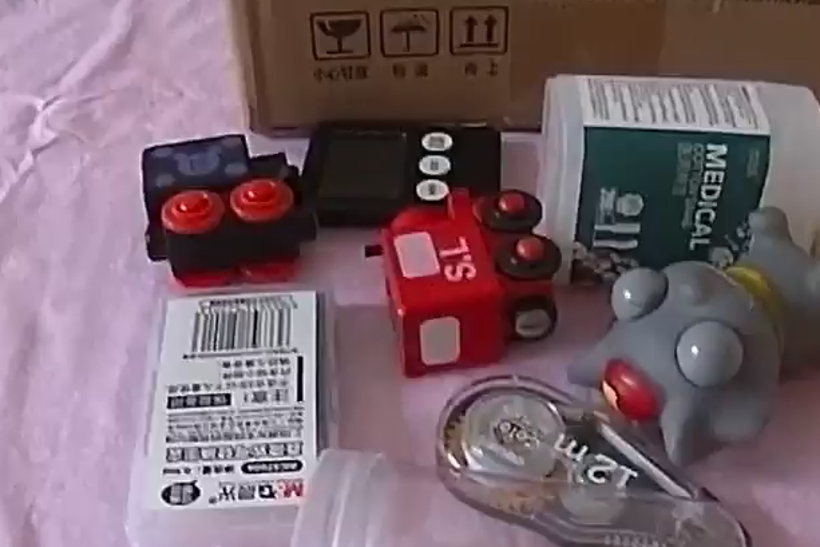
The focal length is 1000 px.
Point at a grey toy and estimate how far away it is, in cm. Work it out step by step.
Location: (700, 341)
Opposite edges: (651, 269), (773, 391)
Size in the image = √((773 − 651)² + (391 − 269)²) = 173 px
Actual size ≈ 4.6 cm
Distance = focal length × actual size ÷ size in the image = 1000 × 4.6 ÷ 173 = 26.6 cm
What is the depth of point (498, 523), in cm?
25.4
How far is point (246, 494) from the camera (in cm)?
24.5
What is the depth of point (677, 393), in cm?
25.2
